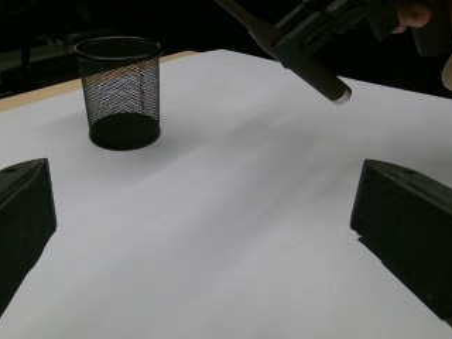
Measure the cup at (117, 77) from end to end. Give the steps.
Physical span ~ 12.8 cm
Endpoints: (117, 36), (117, 149)
Span in the image = 149 - 36 = 113 px
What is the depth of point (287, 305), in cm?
19.0
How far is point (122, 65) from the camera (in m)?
0.280
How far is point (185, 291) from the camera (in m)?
0.197
